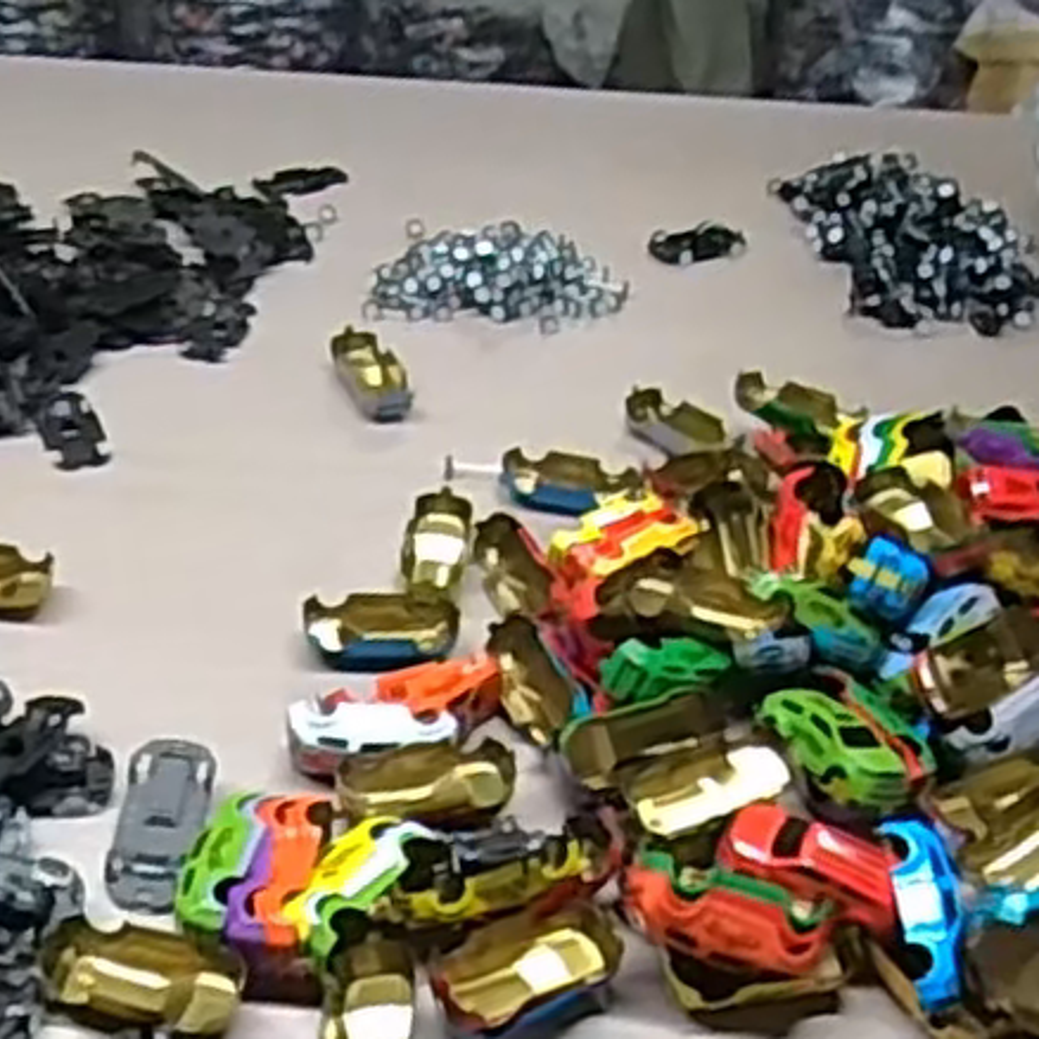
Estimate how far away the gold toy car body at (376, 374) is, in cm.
78.1
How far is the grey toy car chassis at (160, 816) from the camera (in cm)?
52.4
